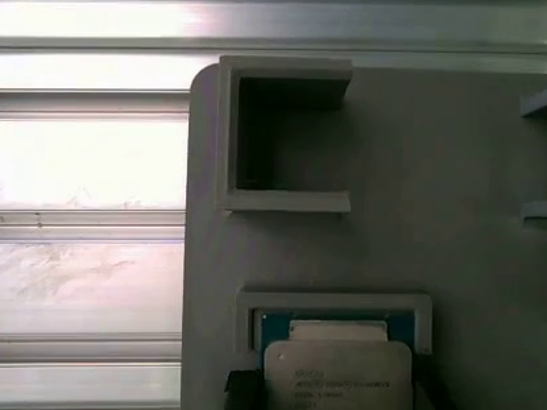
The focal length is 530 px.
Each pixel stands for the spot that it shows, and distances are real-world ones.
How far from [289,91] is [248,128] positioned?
17 millimetres

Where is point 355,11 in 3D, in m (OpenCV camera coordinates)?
(0.028, -0.066, 0.175)

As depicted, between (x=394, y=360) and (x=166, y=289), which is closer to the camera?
(x=394, y=360)

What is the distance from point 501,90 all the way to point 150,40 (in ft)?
0.387

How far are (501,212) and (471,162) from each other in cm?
1.9

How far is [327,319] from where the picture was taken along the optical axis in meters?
0.154

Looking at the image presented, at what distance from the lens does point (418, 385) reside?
0.140 metres

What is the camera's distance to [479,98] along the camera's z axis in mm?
166

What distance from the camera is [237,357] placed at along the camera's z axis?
0.161 meters

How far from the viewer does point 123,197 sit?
0.175 m

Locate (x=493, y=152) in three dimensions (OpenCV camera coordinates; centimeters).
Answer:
(7.2, -1.7, 16.5)

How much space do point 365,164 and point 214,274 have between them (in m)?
0.059

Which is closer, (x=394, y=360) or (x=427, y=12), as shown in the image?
(x=394, y=360)

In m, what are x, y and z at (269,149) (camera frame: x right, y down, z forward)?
(-0.001, -0.018, 0.167)

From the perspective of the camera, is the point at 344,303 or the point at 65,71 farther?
the point at 65,71

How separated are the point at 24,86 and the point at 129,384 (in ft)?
0.343

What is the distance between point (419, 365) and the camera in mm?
147

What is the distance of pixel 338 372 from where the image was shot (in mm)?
148

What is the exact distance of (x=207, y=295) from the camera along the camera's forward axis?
0.546 ft

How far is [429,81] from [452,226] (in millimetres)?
48

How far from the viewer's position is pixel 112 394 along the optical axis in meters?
0.175
